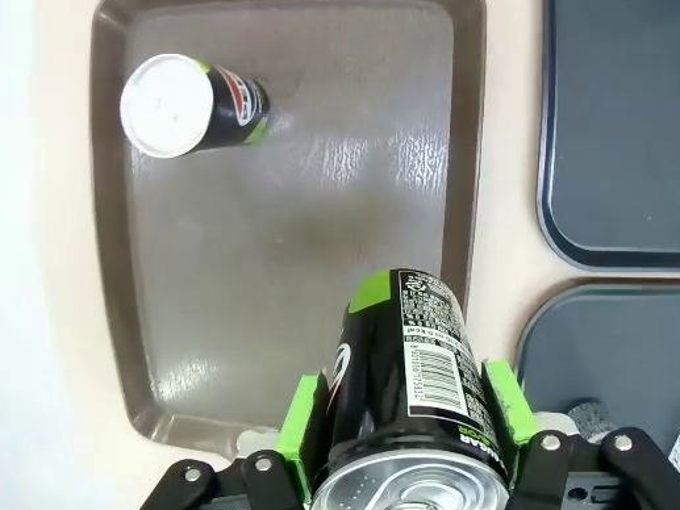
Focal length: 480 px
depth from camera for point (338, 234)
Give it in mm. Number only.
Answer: 351
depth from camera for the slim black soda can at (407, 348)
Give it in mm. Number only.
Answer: 132
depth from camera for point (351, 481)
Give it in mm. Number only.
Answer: 99
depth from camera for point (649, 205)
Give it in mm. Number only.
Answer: 324
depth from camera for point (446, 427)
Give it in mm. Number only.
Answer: 101
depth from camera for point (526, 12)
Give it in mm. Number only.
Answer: 294
